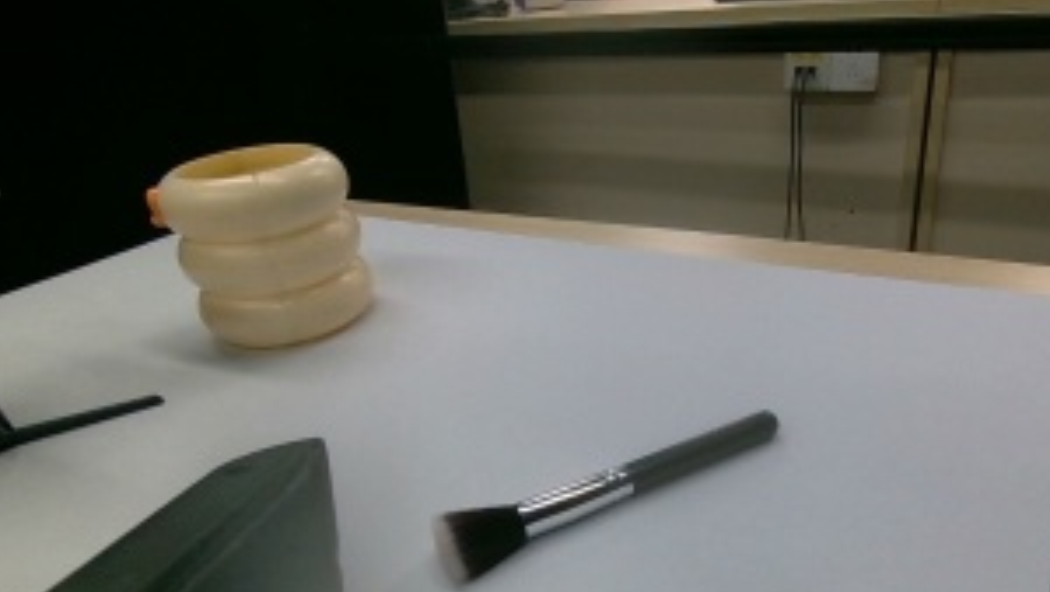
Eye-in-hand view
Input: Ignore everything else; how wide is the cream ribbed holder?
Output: 0.097 m
